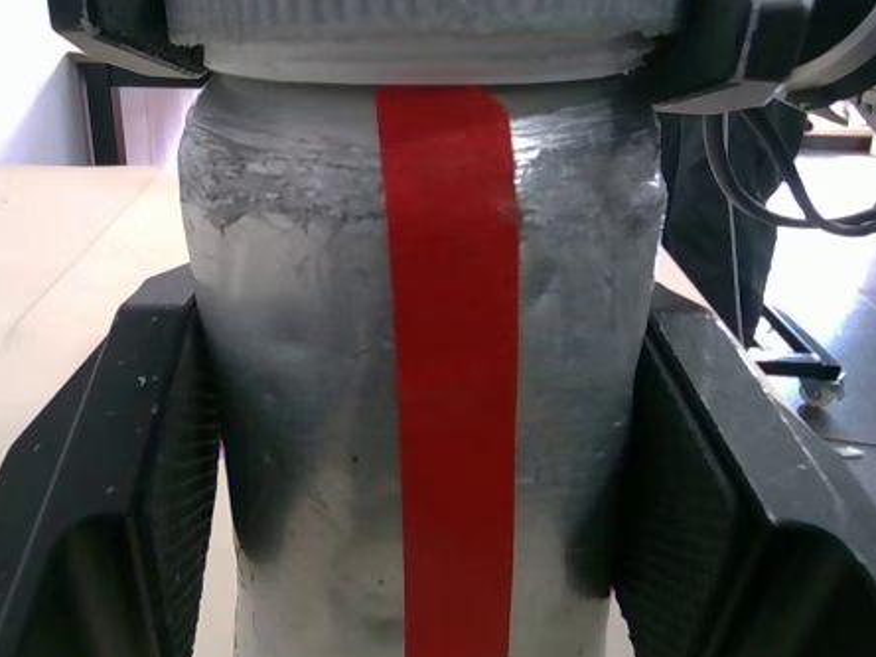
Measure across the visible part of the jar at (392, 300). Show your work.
Actual size ≈ 4.1 cm
Opposite edges: (198, 300), (648, 300)
Size in the image = 648 − 198 = 450 px
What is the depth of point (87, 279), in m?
0.506
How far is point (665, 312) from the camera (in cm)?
7.5
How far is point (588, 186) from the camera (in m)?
0.062
